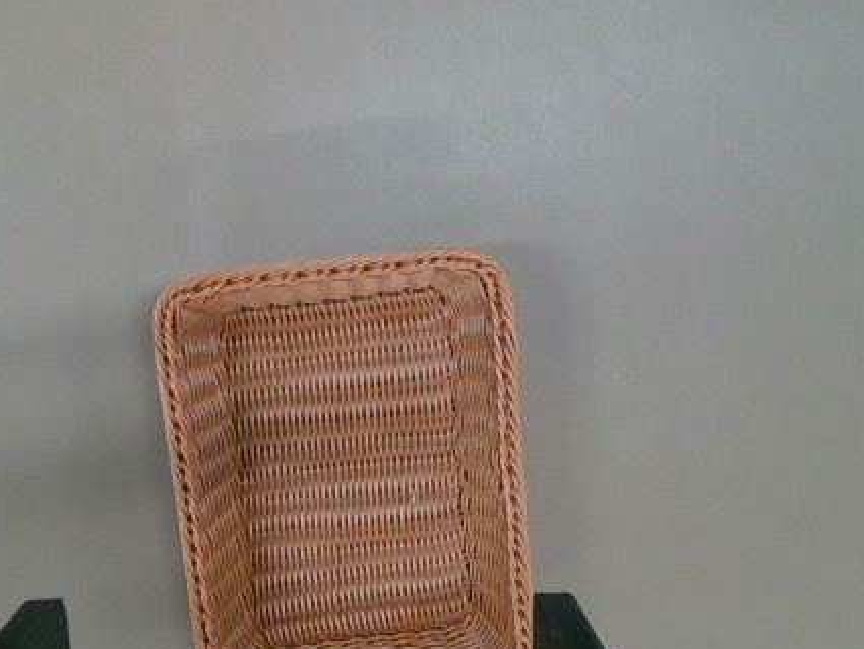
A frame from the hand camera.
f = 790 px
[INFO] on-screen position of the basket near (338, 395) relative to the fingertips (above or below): above
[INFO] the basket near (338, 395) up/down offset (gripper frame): down by 4 cm
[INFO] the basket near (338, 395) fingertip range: 43 cm
